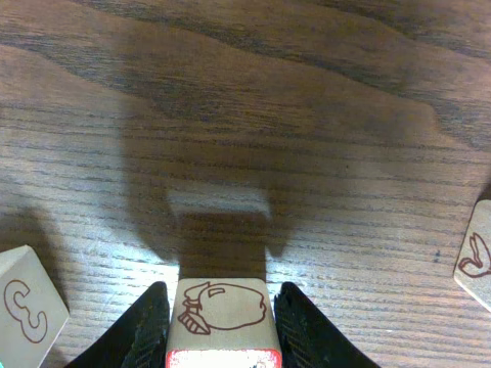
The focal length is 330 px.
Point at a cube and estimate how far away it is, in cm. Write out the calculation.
Location: (222, 328)
Edge pixels: (171, 323), (273, 323)
Span in the image = 273 - 171 = 102 px
Real span ~ 2.6 cm
Distance = focal length * real span / span in the image = 330 * 2.6 / 102 = 8.4 cm
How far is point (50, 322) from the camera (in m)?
0.10
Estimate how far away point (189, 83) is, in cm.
9.0
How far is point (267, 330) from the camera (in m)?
0.08
